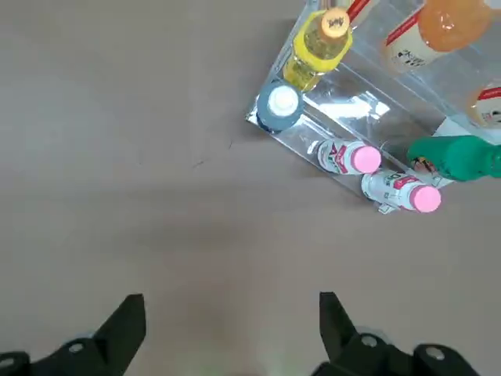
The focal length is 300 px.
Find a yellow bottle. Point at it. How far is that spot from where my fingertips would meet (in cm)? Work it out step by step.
Where the fingertips would meet: at (234, 295), depth ≈ 15.6 cm
Yellow bottle: at (322, 41), depth ≈ 32.1 cm
Forward = object depth - fingertip depth = 32.1 - 15.6 = 16.5 cm
Right of the fingertips ≈ 8.4 cm
Down from the fingertips ≈ -21.2 cm
Total distance = √(forward² + right² + down²) = √(16.5² + 8.4² + (-21.2)²) = 28.1 cm
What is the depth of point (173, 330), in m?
0.693
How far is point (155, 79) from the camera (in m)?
0.610
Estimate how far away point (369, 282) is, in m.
0.671
